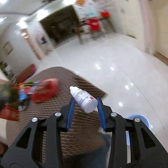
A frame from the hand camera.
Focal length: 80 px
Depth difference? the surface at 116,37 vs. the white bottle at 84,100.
1.97 m
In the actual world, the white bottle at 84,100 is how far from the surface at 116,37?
2.67 m
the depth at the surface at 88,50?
2.09 m
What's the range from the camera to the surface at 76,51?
2.33 m
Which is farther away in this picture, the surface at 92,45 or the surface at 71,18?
the surface at 71,18
